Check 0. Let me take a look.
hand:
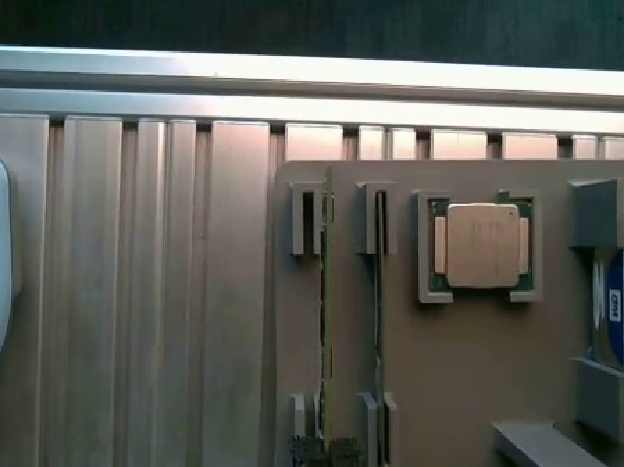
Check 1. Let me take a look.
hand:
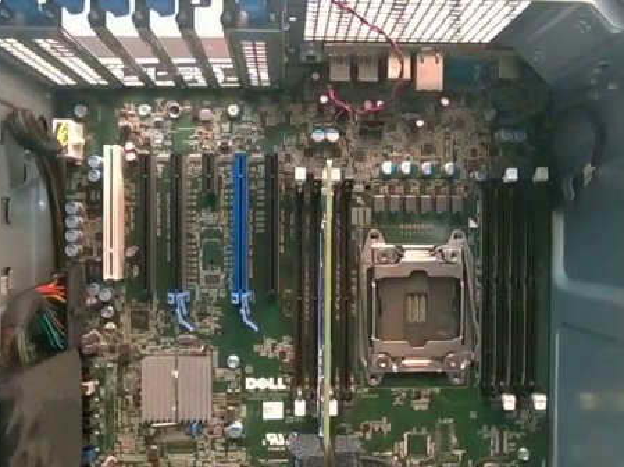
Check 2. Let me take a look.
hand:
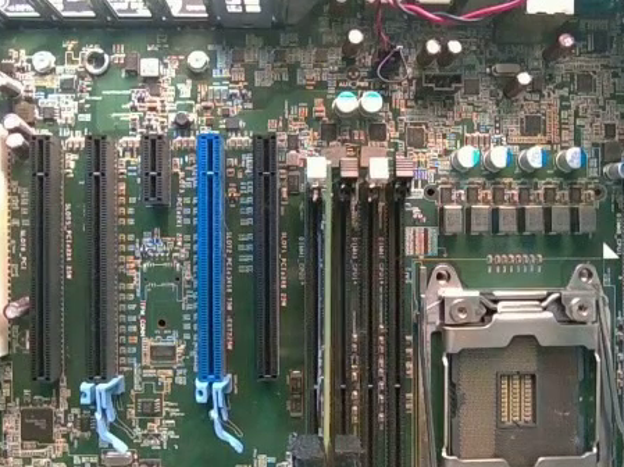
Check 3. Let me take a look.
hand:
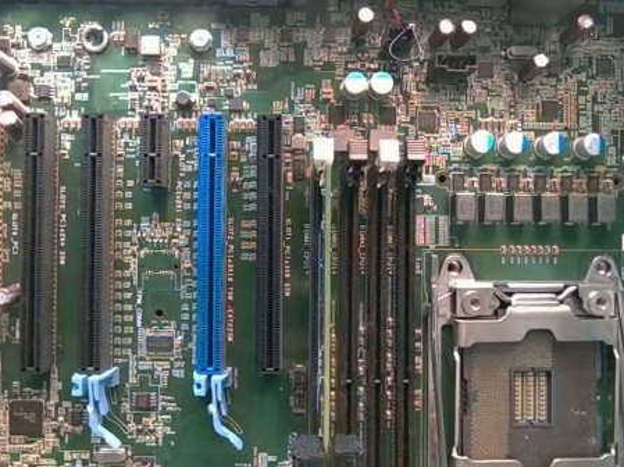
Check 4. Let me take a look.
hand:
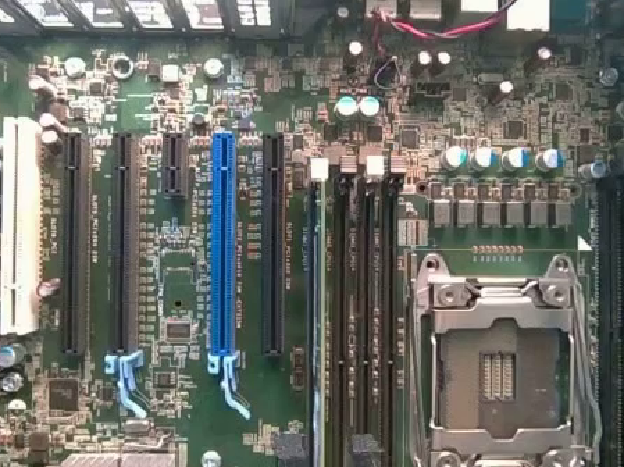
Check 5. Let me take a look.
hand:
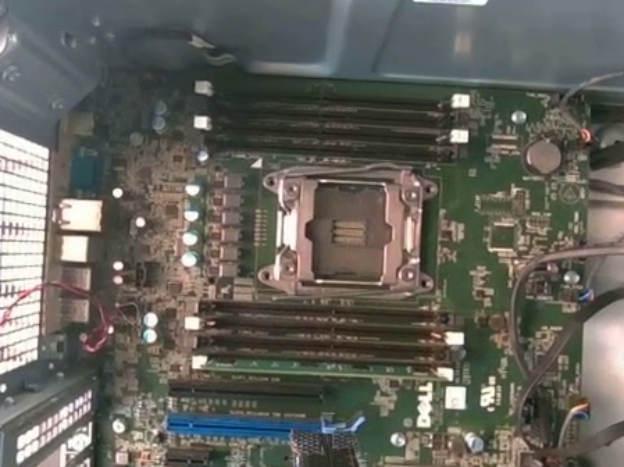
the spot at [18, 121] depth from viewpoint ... 25.3 centimetres.
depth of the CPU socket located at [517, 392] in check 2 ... 21.2 centimetres.
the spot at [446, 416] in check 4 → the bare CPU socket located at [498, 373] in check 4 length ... 2.9 centimetres.
